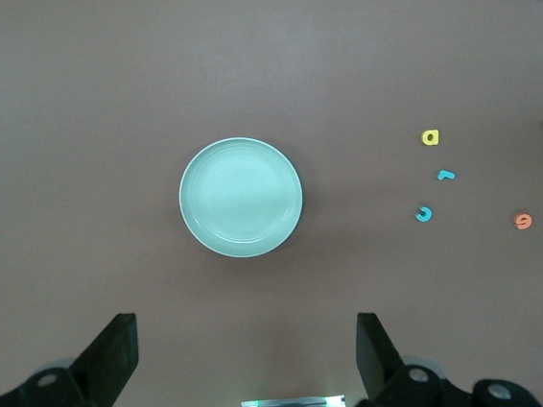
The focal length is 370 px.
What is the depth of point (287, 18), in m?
0.570
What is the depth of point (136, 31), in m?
0.576
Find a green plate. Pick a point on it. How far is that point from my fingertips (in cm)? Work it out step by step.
Where the fingertips would meet: pixel (248, 321), depth: about 16.4 cm
Green plate: pixel (241, 196), depth: about 61.7 cm
Ahead = object depth - fingertip depth = 61.7 - 16.4 = 45.3 cm
Right of the fingertips: about -4.0 cm
Down from the fingertips: about -3.7 cm
Straight-line distance = sqrt(ahead^2 + right^2 + down^2) = sqrt(45.3^2 + (-4.0)^2 + (-3.7)^2) = 45.6 cm
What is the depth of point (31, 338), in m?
0.677
